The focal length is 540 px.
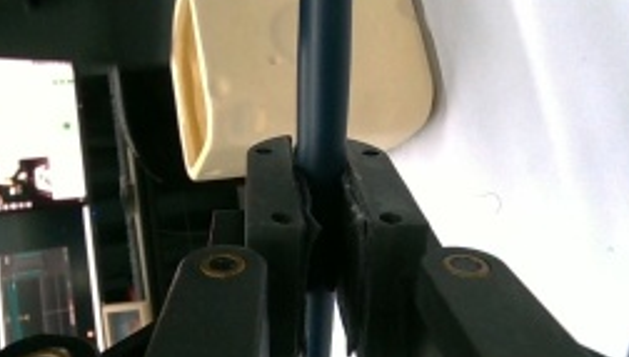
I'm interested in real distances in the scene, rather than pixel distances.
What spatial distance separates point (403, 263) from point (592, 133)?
0.129 m

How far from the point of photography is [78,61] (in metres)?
0.072

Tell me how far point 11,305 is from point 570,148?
1.666 meters

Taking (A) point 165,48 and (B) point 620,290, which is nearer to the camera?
(A) point 165,48

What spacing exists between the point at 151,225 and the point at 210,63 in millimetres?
969

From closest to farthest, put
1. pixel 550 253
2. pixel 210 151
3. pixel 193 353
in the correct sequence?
1. pixel 193 353
2. pixel 550 253
3. pixel 210 151

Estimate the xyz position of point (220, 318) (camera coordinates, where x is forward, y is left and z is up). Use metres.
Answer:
(0.062, 0.011, -0.016)

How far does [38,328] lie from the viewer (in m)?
1.508

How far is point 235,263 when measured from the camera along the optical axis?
0.074m

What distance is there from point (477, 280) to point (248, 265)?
3.0 cm

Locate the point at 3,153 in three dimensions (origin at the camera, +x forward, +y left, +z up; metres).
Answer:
(1.554, 0.930, 0.075)

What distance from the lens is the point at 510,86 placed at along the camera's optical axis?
0.701 ft

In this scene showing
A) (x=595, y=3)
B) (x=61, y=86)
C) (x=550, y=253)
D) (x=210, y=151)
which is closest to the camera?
(x=595, y=3)

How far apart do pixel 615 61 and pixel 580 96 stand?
0.016 m

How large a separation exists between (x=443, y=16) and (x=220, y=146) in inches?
4.57

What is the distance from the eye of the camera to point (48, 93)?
1606mm

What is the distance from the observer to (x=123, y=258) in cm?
186.9

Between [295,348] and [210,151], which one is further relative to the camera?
[210,151]

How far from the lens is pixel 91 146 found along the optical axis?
6.259ft

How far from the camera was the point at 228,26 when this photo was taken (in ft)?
0.720

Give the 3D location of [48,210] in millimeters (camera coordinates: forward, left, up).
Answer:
(1565, 796, -97)

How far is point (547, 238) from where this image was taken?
8.05 inches
